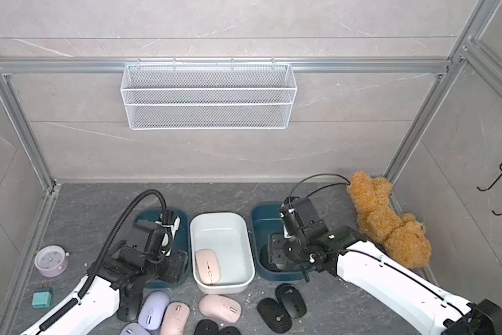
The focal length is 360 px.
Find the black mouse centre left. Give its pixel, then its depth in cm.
(206, 331), 87.7 cm
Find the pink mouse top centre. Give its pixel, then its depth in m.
(228, 310), 0.906 m
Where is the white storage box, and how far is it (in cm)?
(227, 234), 108.8 cm
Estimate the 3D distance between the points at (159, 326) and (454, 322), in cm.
63.0
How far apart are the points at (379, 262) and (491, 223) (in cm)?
51.9
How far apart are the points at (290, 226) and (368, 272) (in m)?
0.177
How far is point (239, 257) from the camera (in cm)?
103.7
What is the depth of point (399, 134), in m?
1.122
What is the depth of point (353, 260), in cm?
56.5
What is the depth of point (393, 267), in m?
0.533
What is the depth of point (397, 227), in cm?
100.0
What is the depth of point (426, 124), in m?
1.069
